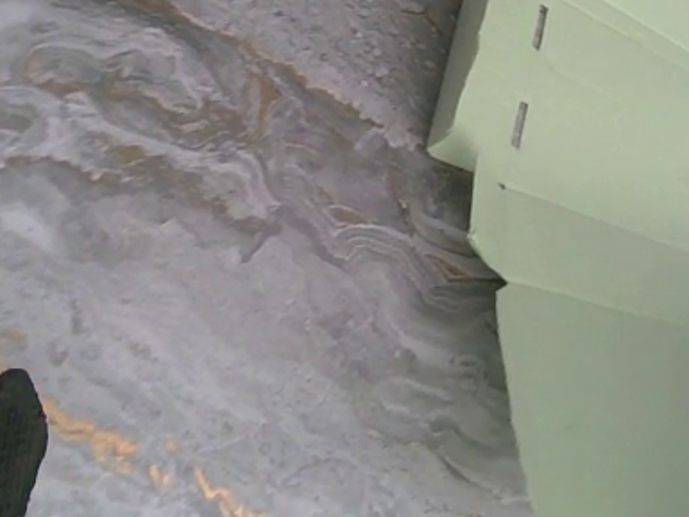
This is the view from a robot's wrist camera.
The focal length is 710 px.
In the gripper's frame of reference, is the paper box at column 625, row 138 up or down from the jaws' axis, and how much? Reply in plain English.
Move 6.7 centimeters down.

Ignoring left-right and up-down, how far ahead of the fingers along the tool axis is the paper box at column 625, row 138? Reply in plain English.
Still 24.1 centimeters.

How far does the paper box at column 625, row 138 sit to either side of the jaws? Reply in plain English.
Around 12.2 centimeters to the right.

